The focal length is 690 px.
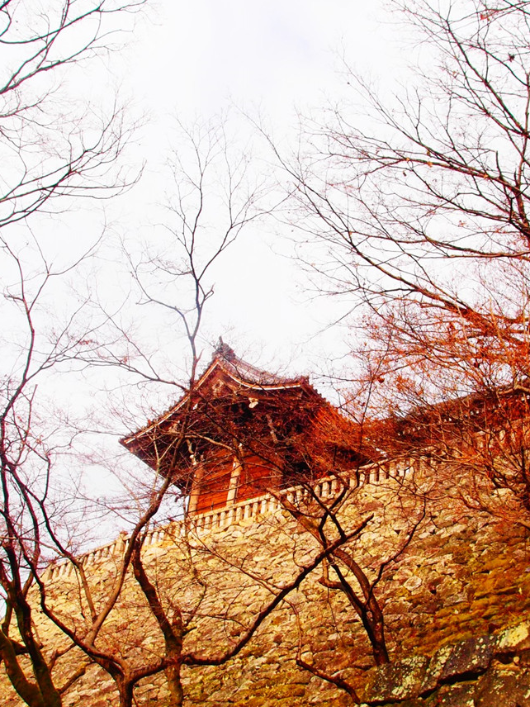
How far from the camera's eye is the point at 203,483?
41.2 feet

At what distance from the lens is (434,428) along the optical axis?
754 cm

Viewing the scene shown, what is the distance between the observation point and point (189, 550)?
13.2 m

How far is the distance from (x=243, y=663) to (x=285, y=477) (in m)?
2.98

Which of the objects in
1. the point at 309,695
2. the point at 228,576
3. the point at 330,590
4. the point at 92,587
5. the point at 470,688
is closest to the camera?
the point at 470,688

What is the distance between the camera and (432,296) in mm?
7120

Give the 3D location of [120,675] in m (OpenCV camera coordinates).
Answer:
(-1.43, 3.19, 6.77)

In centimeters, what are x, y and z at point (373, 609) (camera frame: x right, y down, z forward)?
(125, 296, 772)

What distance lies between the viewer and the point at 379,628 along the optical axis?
8007 mm

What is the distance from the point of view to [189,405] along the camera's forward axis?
27.5ft

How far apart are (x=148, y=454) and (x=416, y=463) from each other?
390cm

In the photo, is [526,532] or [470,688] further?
[526,532]

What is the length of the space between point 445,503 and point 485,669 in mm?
5933

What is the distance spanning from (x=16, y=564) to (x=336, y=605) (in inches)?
182

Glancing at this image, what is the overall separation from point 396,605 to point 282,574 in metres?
2.94

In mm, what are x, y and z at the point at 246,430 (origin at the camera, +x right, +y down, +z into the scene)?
(-303, 1318, 11681)

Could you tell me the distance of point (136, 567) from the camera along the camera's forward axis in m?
8.56

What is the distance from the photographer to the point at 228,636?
435 inches

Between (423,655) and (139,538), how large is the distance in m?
4.09

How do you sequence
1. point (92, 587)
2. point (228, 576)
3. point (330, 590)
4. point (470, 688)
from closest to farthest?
1. point (470, 688)
2. point (330, 590)
3. point (228, 576)
4. point (92, 587)

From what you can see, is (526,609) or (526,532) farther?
(526,532)

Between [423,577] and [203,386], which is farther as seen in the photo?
[203,386]

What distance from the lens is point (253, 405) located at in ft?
42.6
